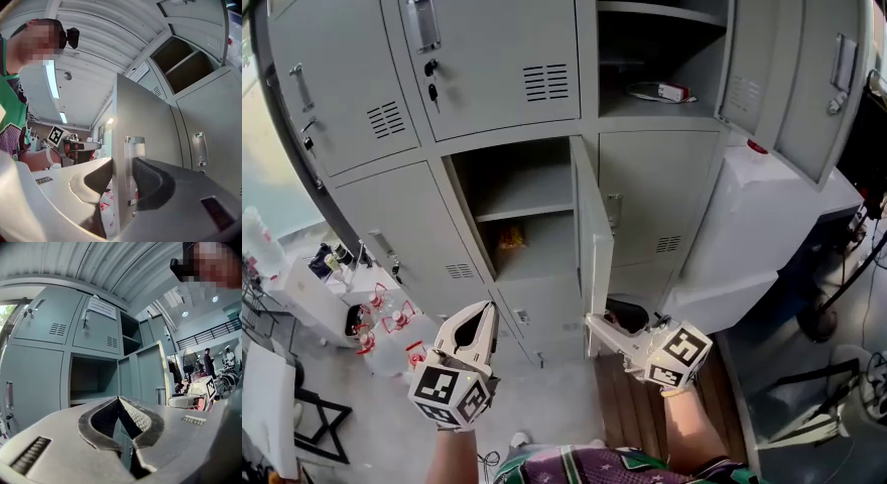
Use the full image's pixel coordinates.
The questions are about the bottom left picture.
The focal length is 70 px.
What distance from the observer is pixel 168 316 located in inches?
152.92

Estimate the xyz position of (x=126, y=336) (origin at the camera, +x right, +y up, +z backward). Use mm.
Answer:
(48, 224, -589)

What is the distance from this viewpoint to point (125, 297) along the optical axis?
4.067 feet

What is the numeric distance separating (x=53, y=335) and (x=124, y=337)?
0.49 m

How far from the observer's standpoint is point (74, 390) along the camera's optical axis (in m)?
0.50

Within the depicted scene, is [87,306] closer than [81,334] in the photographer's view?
No

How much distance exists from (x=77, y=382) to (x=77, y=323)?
47.9 cm

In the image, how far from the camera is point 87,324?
334 millimetres

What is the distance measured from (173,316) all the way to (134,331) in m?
5.75

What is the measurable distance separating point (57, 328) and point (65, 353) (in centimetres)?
13.5

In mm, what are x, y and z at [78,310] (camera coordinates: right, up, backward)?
(-237, 300, -314)

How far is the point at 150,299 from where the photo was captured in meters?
1.07

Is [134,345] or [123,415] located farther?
[134,345]

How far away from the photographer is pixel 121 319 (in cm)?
62.5

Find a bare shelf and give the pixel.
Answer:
[91, 395]

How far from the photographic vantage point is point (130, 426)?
7.1 centimetres

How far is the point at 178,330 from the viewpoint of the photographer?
488.1cm

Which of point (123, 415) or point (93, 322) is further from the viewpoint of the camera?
point (93, 322)
